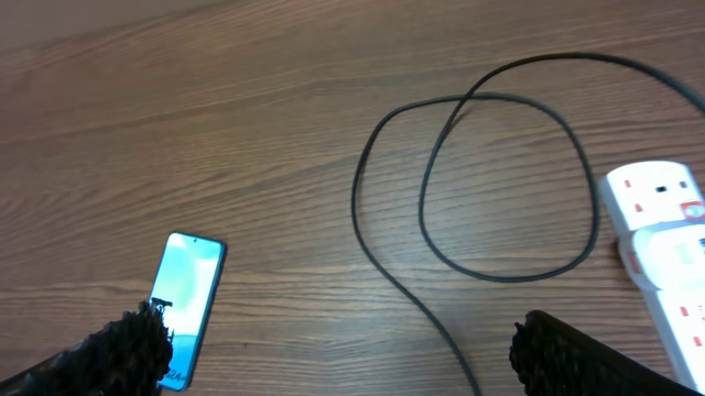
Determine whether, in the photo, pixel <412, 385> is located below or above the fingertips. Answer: Below
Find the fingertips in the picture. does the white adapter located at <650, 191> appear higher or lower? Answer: Higher
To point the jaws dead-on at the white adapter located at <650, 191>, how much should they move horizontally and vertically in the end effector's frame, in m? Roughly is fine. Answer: 0.26 m right and 0.05 m down
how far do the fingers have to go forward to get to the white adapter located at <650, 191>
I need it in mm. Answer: Approximately 207 mm
